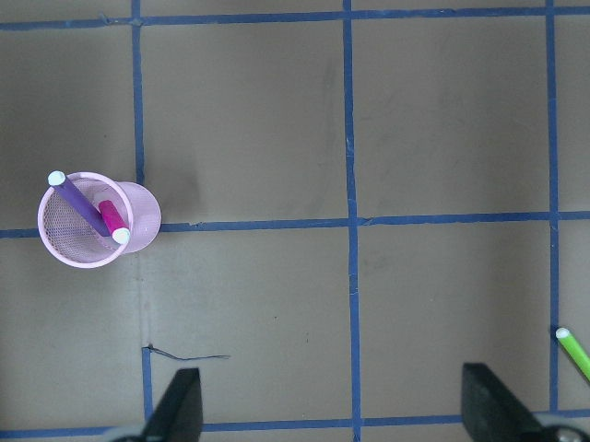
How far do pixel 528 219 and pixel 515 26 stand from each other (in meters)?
0.23

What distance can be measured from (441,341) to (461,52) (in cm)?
33.8

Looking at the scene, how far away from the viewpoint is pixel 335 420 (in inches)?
20.03

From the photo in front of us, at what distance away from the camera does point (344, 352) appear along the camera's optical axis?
1.661ft

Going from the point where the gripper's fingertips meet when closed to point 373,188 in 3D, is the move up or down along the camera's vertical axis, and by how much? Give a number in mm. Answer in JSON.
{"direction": "up", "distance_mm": 96}

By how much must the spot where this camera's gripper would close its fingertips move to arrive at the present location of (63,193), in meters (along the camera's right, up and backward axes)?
(-0.219, 0.082, -0.219)

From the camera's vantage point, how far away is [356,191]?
19.71 inches

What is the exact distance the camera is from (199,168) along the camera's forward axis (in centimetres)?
49.8

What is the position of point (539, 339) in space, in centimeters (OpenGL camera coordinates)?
(28.9, -14.1, -50.8)

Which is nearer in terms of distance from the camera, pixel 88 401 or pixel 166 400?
pixel 166 400

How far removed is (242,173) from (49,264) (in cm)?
25.0

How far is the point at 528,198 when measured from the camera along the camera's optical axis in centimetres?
50.3

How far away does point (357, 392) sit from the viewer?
1.667 feet

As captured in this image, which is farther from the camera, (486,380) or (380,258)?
(380,258)

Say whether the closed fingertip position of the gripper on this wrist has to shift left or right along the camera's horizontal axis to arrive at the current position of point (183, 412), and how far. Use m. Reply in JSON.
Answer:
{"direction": "left", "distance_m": 0.045}

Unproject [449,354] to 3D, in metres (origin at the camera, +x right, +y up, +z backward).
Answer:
(0.181, -0.159, -0.508)

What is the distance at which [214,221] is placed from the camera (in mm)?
500

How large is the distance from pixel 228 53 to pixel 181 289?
27.9cm

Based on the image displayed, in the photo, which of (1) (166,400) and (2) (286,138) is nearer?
(1) (166,400)

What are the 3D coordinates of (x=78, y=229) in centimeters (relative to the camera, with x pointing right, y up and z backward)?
(-23.4, -0.9, -46.0)

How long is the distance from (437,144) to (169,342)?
0.39 metres

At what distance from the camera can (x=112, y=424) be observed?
1.662 ft

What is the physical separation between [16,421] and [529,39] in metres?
0.75

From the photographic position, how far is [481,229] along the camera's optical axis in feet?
1.65

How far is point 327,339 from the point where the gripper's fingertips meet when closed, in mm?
356
